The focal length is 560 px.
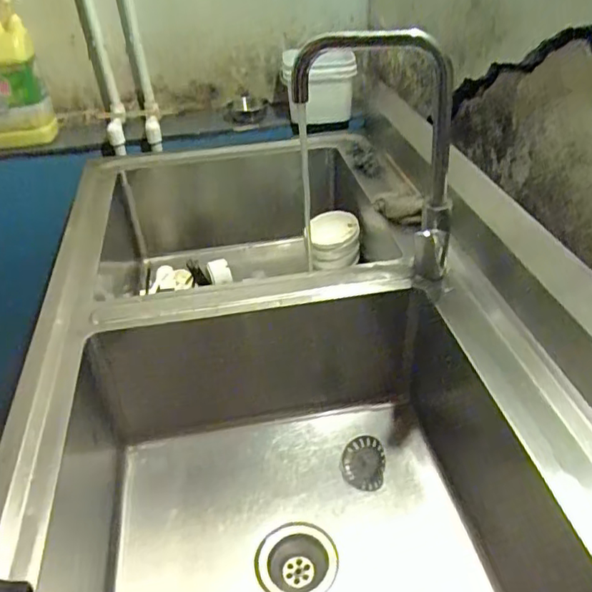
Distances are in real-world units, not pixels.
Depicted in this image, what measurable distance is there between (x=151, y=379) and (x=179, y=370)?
4.8 cm

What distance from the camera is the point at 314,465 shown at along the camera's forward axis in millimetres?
912

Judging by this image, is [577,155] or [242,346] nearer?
[577,155]

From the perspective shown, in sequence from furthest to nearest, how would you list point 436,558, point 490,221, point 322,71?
point 322,71, point 490,221, point 436,558

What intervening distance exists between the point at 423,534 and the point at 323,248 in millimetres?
551

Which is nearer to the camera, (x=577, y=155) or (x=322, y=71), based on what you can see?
(x=577, y=155)

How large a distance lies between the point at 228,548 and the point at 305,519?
0.12 metres

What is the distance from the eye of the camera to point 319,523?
2.685 ft

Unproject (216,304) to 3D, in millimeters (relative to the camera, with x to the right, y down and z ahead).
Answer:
(-118, 12, 834)

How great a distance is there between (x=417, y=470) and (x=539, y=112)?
56.9cm

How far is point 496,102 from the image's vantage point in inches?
35.22

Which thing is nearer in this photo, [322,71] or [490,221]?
[490,221]

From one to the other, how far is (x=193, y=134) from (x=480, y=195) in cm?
82.4

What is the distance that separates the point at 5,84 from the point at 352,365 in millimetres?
1089

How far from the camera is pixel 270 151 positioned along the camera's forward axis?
4.294ft

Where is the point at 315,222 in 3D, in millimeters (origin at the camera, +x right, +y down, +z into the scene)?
(42, -160, 1206)

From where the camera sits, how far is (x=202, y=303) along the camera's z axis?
84.0 centimetres

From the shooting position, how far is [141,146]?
141.2cm

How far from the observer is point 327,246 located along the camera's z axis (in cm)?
112.1

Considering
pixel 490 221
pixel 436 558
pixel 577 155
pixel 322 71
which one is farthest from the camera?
pixel 322 71

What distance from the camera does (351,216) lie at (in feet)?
3.94

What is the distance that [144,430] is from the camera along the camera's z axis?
0.95 m

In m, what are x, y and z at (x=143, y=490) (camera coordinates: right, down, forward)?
(-0.245, 0.313, 0.899)
